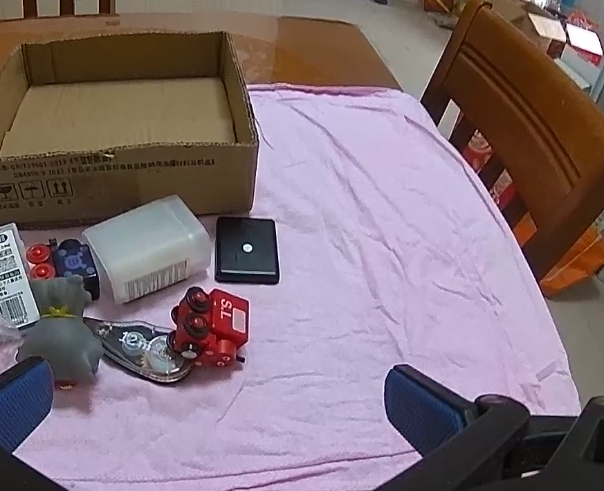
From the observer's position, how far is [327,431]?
33.1cm

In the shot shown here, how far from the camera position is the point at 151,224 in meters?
0.379

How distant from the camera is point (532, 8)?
293.8 cm

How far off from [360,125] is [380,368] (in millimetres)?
319

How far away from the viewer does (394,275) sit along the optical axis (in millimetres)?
435

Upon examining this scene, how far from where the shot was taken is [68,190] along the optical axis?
1.268 feet

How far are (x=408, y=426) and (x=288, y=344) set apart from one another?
257 mm

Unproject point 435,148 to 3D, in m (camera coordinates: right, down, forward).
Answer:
(0.158, -0.112, 0.583)

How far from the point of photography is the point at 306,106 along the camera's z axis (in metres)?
0.604

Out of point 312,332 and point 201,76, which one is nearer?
point 312,332

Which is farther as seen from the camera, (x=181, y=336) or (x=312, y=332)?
(x=312, y=332)

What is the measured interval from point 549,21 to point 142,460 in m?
3.438

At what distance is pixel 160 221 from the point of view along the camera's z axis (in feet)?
1.251

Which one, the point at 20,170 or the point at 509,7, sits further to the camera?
the point at 509,7

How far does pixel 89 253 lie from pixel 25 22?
22.44 inches

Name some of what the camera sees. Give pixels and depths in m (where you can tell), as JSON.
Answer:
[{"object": "pink cloth", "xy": [376, 220], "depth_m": 0.477}, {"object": "cardboard box", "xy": [106, 145]}]

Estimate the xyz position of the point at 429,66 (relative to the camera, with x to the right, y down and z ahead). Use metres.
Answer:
(0.718, -0.956, 2.631)

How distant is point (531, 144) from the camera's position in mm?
596
